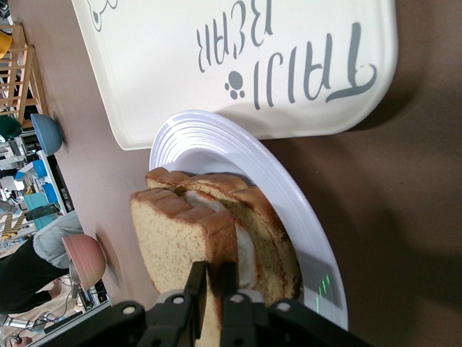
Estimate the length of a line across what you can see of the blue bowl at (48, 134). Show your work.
Real size ≈ 11.8 cm
Edge pixels: (41, 114), (55, 151)
Size in pixels = √((55 − 41)² + (151 − 114)²) = 40 px
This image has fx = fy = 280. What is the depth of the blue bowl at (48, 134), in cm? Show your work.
Depth = focal length × real size ÷ size in pixels = 280 × 11.8 ÷ 40 = 82.6 cm
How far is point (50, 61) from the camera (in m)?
0.649
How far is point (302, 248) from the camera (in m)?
0.148
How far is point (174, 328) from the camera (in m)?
0.092
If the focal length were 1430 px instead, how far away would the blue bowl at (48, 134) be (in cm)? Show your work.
Depth = focal length × real size ÷ size in pixels = 1430 × 11.8 ÷ 40 = 421.9 cm
